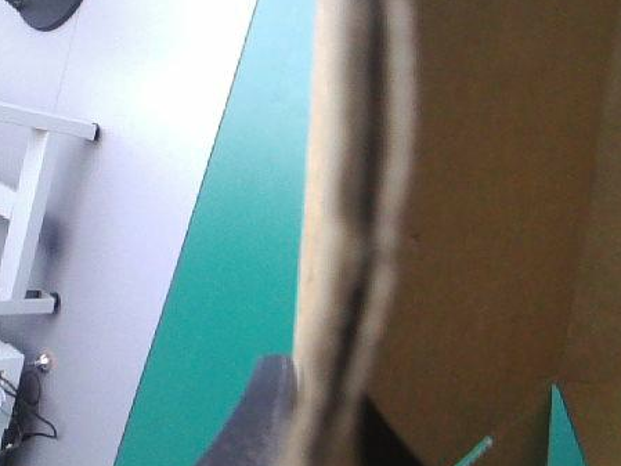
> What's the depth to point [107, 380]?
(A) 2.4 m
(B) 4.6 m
A
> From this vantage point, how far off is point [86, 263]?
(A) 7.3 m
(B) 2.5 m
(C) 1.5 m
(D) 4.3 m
B
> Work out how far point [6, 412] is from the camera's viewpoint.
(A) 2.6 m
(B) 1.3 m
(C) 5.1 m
A
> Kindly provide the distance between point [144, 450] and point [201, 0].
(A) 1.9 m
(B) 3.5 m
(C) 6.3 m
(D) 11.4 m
A
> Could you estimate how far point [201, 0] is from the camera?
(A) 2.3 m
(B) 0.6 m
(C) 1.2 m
A
